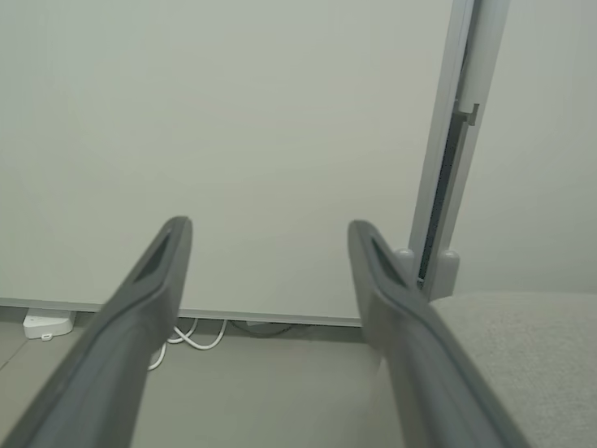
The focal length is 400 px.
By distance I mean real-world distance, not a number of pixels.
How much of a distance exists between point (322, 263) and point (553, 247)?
413 mm

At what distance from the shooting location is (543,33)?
571 mm

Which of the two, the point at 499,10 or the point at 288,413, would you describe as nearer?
the point at 499,10

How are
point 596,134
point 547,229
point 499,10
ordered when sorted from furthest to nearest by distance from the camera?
point 547,229 → point 596,134 → point 499,10

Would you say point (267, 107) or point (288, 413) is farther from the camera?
point (288, 413)

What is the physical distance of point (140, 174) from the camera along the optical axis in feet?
2.17

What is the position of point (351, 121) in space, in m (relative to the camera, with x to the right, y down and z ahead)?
(0.082, -0.162, 0.627)

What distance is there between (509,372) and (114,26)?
0.65 metres

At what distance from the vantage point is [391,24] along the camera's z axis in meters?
0.56

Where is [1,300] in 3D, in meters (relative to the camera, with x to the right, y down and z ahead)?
(-0.618, 0.160, 0.777)

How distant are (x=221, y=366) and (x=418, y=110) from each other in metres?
0.58

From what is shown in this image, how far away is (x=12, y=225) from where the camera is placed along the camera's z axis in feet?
2.30

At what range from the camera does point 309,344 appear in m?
0.84

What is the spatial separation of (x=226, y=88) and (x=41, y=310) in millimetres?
623

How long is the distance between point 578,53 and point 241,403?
770 mm

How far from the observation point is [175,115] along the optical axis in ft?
2.03

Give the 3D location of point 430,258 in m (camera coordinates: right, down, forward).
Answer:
(0.239, 0.064, 0.746)

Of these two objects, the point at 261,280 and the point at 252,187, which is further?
the point at 261,280

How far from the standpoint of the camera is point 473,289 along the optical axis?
0.77 metres

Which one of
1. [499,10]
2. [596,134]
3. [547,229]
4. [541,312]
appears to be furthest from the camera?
[547,229]

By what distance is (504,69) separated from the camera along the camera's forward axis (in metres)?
0.59

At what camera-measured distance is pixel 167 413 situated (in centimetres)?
66.5

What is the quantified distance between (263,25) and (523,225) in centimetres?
54.8
